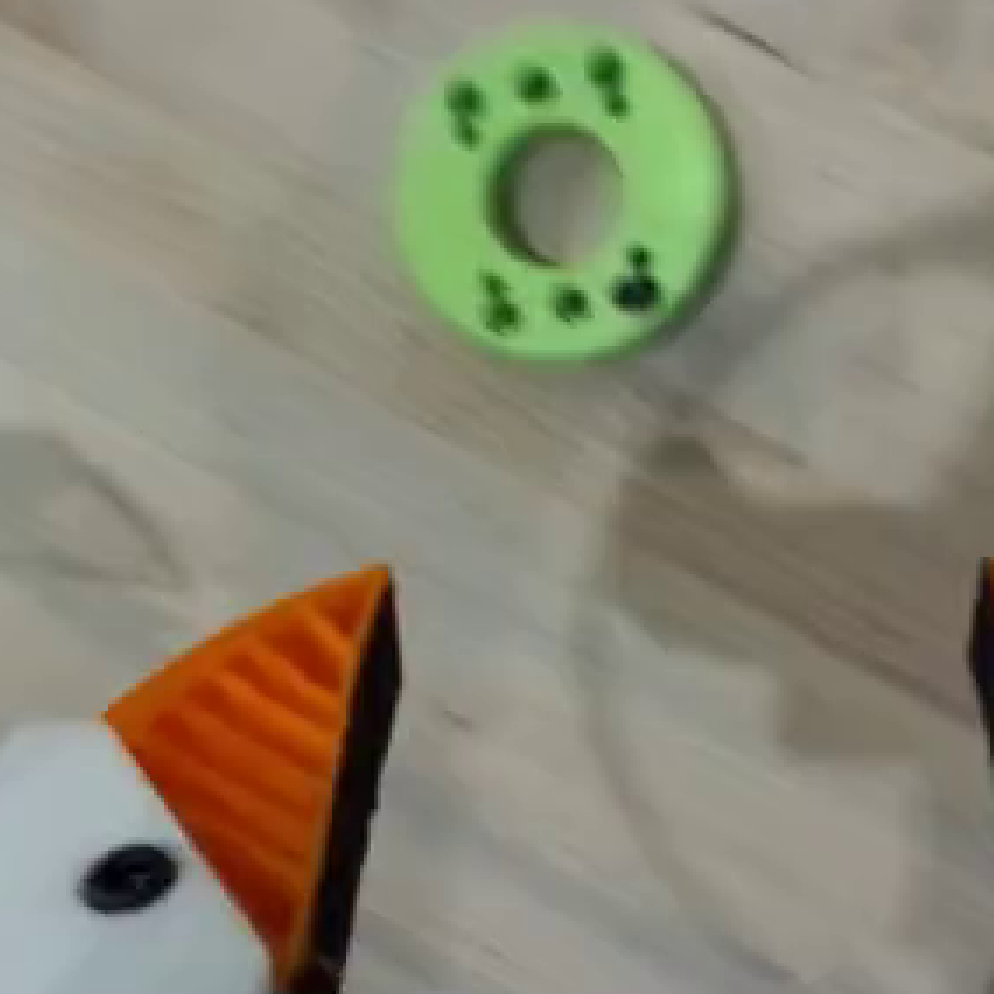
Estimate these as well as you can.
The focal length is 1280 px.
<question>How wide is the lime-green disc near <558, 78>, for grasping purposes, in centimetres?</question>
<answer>9.0</answer>
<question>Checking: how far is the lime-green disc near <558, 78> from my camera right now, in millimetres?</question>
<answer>328</answer>
